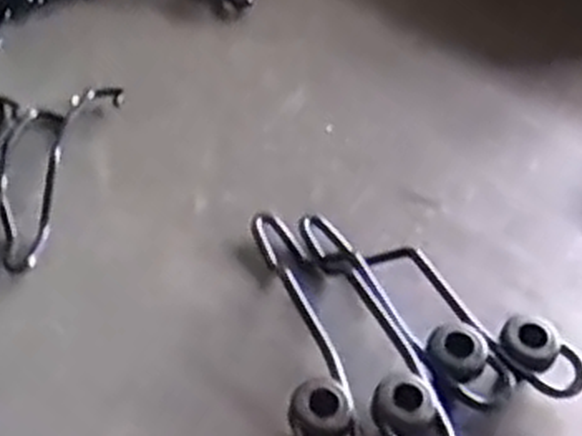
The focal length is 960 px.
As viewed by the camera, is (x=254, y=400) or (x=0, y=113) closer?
(x=254, y=400)

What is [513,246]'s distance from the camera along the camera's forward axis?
0.620 m

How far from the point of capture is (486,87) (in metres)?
0.759

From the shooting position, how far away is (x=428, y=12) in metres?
1.110

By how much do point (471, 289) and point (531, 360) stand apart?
3.78 inches

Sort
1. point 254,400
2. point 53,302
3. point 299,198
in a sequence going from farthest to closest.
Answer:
point 299,198 > point 53,302 > point 254,400

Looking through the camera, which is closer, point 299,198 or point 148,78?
point 299,198

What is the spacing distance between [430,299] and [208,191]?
0.185m

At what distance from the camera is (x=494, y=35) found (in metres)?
1.102

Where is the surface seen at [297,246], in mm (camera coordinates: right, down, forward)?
(4, 18, 605)

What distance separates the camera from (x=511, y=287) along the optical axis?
0.593 m

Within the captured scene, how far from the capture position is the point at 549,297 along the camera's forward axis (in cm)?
58.5

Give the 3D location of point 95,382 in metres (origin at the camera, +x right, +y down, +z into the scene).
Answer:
(-0.108, 0.090, 0.523)

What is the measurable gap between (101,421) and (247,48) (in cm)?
38.3

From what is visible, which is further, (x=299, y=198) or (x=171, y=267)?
(x=299, y=198)

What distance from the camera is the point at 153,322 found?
55.6cm

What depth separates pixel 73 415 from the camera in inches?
20.03

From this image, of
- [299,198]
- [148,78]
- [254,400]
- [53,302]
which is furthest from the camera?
[148,78]

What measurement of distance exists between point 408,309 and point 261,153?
18.5cm

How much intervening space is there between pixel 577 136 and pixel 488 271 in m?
0.179

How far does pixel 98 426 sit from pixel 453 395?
189 mm

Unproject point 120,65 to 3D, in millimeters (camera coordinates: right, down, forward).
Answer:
(-134, -120, 761)

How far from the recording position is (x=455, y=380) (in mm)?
499
